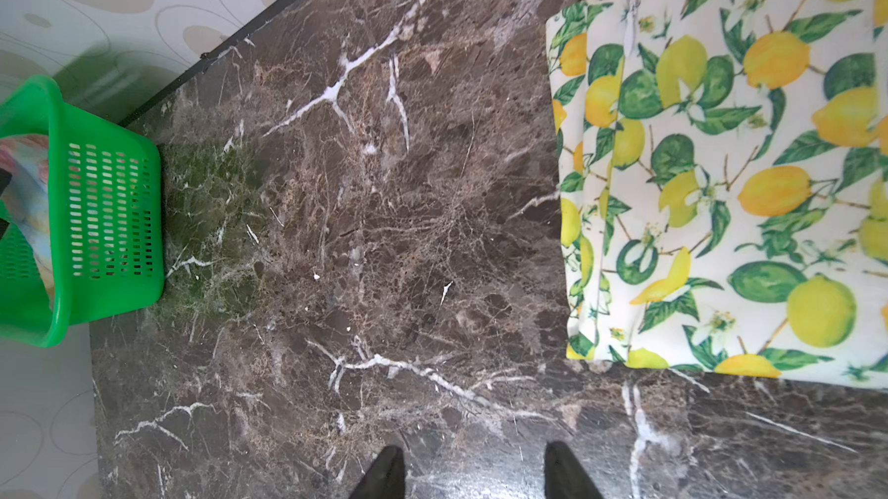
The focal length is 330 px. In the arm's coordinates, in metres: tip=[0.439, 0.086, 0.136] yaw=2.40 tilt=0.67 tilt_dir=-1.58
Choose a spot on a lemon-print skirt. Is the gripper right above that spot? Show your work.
Lemon-print skirt: pixel (746, 184)
Going straight down, the gripper lands at: (565, 363)
Error right in the image ≈ 0.085 m
Error up in the image ≈ 0.088 m
Image right, in the arm's axes = (cos(yaw), sin(yaw)) = (cos(2.40), sin(2.40)) = (-0.737, 0.675)
Image up, in the arm's axes = (-sin(yaw), cos(yaw)) = (-0.675, -0.737)
Move = error right × image right + error up × image up = 0.085 × (-0.737, 0.675) + 0.088 × (-0.675, -0.737) = (-0.122, -0.007) m
Target = tip + move = (0.439, 0.086) + (-0.122, -0.007) = (0.317, 0.079) m
Length of the move = √((-0.122)² + (-0.007)²) = 0.122 m
Lined up (within 0.02 m)? 0.122 ≥ 0.02, so no
